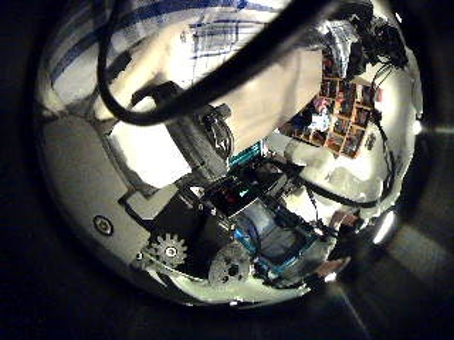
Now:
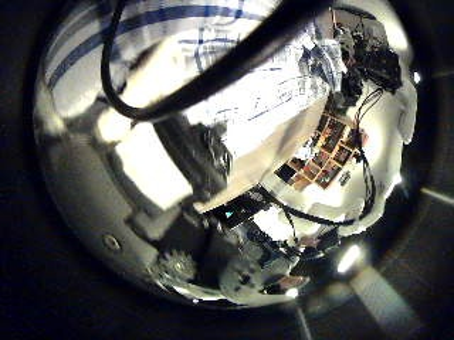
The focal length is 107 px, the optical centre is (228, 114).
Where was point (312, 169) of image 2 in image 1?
[336, 140]
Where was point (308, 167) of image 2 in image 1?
[332, 140]
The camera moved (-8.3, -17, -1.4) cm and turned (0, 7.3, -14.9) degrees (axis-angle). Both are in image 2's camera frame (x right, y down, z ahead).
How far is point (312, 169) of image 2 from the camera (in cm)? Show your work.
In image 1: (336, 140)
Lens distortion: too large to triangulate
Depth by eye ≈ 196.1 cm
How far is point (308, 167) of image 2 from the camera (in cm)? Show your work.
In image 1: (332, 140)
Lens distortion: too large to triangulate
Depth by eye ≈ 202.6 cm
